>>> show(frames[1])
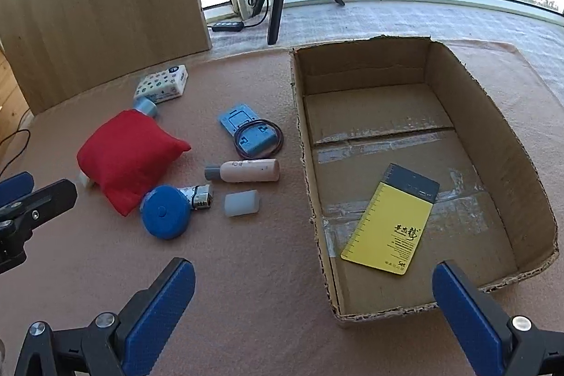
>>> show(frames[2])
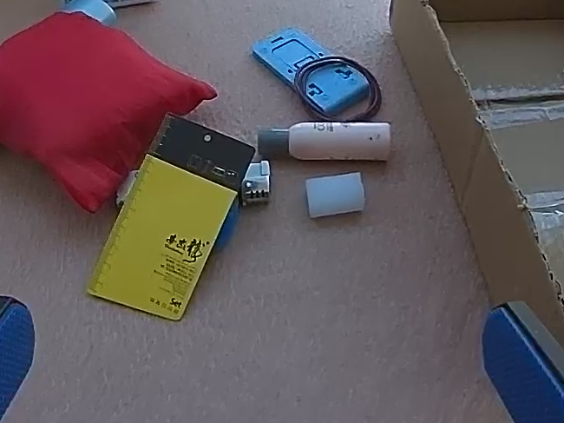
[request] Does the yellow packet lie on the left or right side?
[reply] Left
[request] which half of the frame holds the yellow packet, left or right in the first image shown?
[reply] Right
